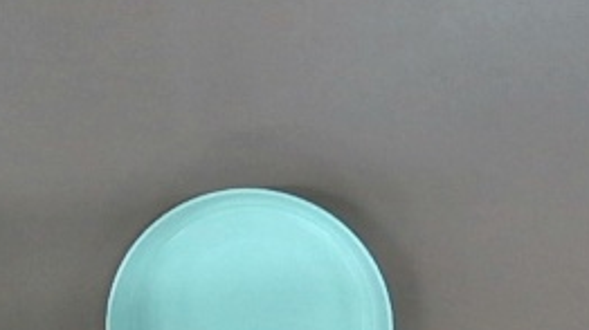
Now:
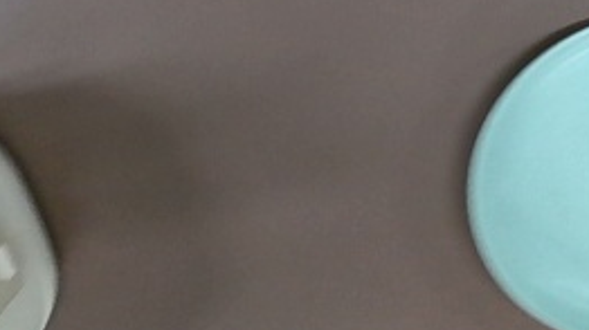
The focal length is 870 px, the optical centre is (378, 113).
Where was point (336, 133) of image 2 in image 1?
[22, 240]
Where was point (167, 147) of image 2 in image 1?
out of view
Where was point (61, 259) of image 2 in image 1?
out of view
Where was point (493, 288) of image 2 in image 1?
out of view
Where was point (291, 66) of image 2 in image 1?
out of view
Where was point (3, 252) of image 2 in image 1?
out of view
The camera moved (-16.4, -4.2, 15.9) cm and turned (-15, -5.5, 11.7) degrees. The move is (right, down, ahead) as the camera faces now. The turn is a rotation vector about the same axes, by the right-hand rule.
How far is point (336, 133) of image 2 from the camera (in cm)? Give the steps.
Same point in image 1: (22, 240)
Lens distortion: small
With the camera's turn undone = (22, 240) rotated by (15, 5.5, -11.7) degrees = (129, 70)
Disparity in x = 129 - 336 = -207 px
Pixels from centre = 129 - 378 = -249 px
Depth = (focal length · move right - pixels from centre · move ahead) / disparity = (870 · (-16.4) - (-249) · 15.9) / (-207) = (-14268 - (-3959.1)) / (-207) = -10308.9 / (-207) = 49.8 cm
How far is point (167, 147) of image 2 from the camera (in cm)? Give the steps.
Same point in image 1: out of view, so can't triangulate
Estimated depth ≈ 50.5 cm
